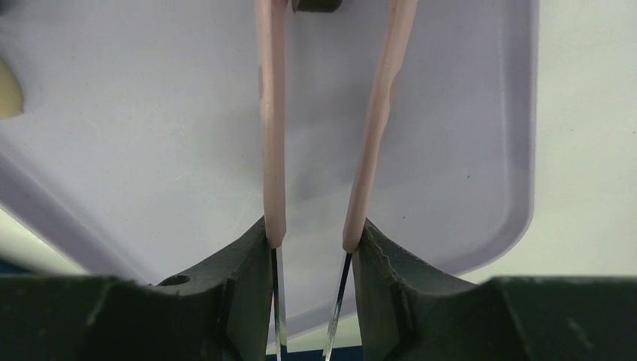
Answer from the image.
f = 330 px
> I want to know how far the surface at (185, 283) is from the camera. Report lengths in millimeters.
69 millimeters
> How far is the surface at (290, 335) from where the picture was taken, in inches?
9.0 inches
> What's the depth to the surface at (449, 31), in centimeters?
13.0 centimeters
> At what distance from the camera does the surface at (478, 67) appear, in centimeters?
14.0 centimeters
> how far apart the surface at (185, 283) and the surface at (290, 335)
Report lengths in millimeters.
183 millimeters
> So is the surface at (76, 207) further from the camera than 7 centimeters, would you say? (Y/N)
Y
